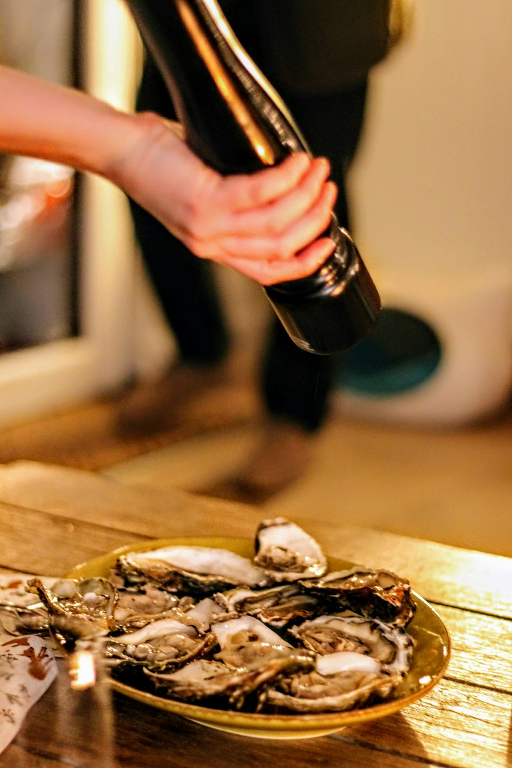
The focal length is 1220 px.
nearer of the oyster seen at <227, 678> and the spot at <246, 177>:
The oyster seen at <227, 678>
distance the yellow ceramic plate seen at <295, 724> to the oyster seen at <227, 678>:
5.6 centimetres
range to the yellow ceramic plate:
83.9 centimetres
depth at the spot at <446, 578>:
121.3 centimetres
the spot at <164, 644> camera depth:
90.3 centimetres
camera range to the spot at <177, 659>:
87.4 centimetres
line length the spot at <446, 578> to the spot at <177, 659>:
41.8 centimetres
